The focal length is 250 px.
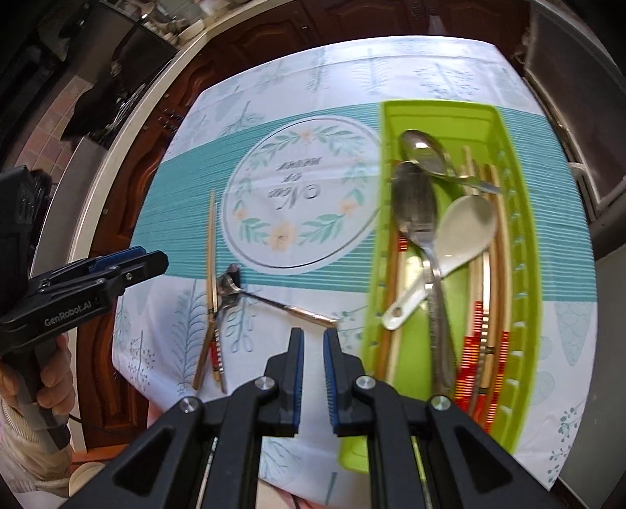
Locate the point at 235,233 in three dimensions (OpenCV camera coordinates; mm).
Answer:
(-87, -24, 267)

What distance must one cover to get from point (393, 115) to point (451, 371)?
0.737 ft

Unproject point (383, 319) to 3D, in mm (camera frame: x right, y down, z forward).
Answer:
(50, 45, 165)

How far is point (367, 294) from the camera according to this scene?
0.192 meters

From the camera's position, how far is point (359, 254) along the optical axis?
206mm

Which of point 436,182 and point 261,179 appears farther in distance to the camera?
point 261,179

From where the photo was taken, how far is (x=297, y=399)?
0.241 feet

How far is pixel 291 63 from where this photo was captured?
0.366 meters

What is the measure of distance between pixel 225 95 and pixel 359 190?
0.401 meters

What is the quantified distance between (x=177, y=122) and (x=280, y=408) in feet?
2.447

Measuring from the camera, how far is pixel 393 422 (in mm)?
57

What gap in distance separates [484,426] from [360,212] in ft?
0.688

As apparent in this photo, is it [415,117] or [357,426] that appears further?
[415,117]

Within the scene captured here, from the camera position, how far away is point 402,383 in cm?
15.6

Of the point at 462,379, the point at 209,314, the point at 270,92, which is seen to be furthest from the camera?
the point at 270,92

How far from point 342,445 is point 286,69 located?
20.78 inches

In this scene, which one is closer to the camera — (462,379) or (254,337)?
(462,379)

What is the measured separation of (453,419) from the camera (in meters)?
0.055

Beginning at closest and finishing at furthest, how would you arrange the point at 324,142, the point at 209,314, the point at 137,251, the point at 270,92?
the point at 137,251
the point at 209,314
the point at 324,142
the point at 270,92

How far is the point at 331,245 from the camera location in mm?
218

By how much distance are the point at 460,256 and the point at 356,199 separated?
0.107 m

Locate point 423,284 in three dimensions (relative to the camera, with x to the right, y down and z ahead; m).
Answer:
(0.079, 0.021, 0.162)

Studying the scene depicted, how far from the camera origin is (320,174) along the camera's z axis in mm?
248
